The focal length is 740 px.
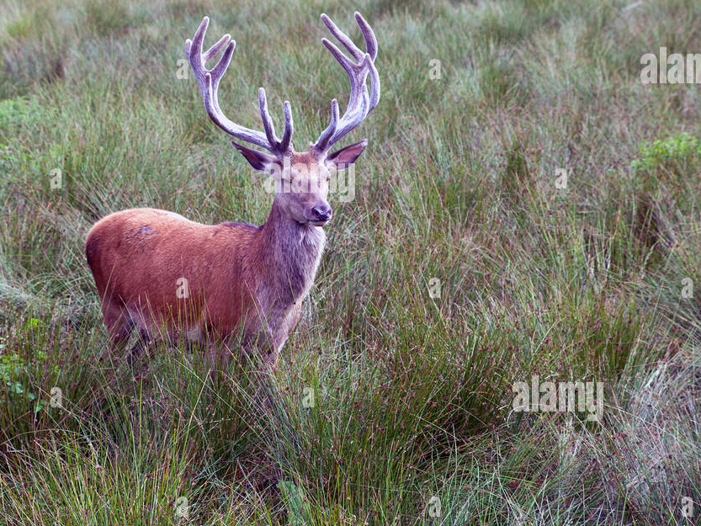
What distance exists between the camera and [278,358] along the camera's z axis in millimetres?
2597

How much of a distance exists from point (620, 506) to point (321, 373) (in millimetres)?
990

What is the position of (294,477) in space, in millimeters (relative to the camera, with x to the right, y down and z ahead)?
(-168, 640, 2248)

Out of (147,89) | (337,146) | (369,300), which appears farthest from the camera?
(147,89)

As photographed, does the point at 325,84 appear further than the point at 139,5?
No

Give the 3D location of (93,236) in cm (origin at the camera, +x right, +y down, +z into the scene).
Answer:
(-109, -11, 307)

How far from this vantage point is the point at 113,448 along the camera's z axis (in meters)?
2.44

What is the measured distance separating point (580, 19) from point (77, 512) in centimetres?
771

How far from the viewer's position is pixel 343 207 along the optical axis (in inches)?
159

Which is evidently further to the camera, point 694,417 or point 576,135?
point 576,135

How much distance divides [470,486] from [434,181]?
2.07 meters

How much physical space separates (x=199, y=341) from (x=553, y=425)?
4.16 ft

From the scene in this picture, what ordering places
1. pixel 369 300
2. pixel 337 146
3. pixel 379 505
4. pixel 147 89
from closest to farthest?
pixel 379 505, pixel 369 300, pixel 337 146, pixel 147 89

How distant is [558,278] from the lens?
321 centimetres

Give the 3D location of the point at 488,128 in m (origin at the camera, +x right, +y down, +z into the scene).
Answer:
(0.91, -0.89, 4.88)

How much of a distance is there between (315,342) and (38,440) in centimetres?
102

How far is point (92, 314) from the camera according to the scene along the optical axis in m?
3.22

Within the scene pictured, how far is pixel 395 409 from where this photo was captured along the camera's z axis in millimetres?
2344

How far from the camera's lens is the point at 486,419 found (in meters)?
2.55

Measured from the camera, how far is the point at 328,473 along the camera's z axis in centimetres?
222

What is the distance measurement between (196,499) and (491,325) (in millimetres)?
1204

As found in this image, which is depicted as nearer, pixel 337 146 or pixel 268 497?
pixel 268 497

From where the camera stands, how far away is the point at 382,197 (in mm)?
4162
